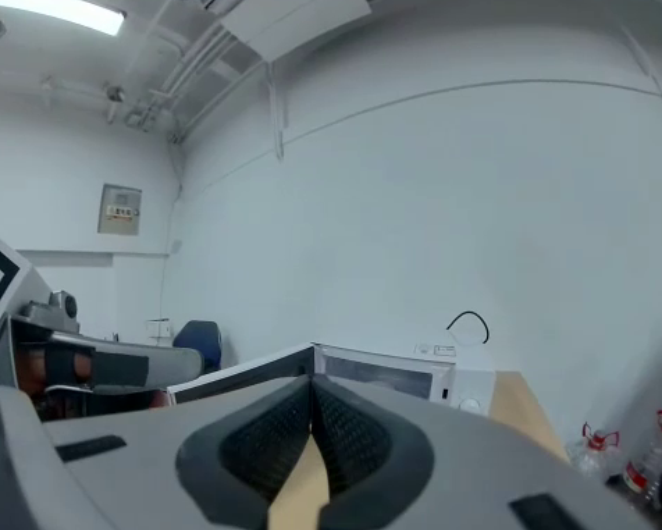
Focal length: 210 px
Is point (296, 267) less than 2 metres out from the lens? -> yes
Is point (200, 292) less than 0.9 metres out from the lens? -> no
Is point (230, 196) less than 0.7 metres out from the lens? -> no
Is point (130, 313) less than 0.7 metres out from the lens? -> no
Is point (295, 258) less than 0.9 metres out from the lens? -> no
